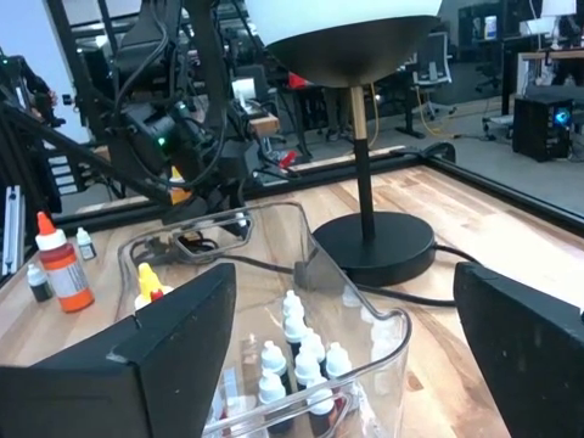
What depth would a depth sensor at the camera report for the spot at pixel column 26, row 200? (Unit: millimetres)
684

Depth of the spot at pixel column 471, row 413 from the viewer? (Unit: millimetres)
257

Camera-to-spot at pixel column 461, row 84 range? (Unit: millimetres)
4113

What's the depth to the spot at pixel column 147, row 324? (Unit: millimetres)
72

what is distance of the spot at pixel column 183, row 93 to the camera
(Unit: millimetres)
495

What distance is the spot at pixel column 7, row 156 from the camera at? (Unit: millimetres)
664

If I'm looking through this camera, how far away is the spot at pixel column 280, row 286? (Unit: millimetres)
449

